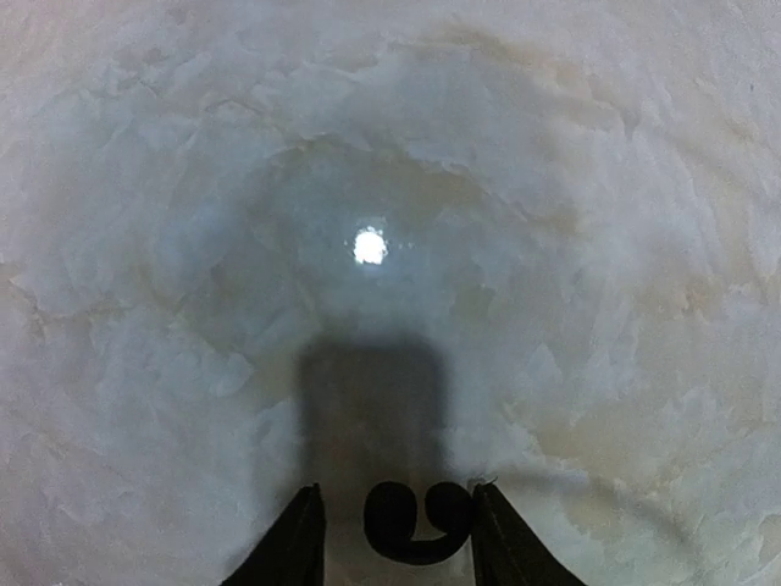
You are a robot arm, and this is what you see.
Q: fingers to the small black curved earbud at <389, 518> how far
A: Something like 4 mm.
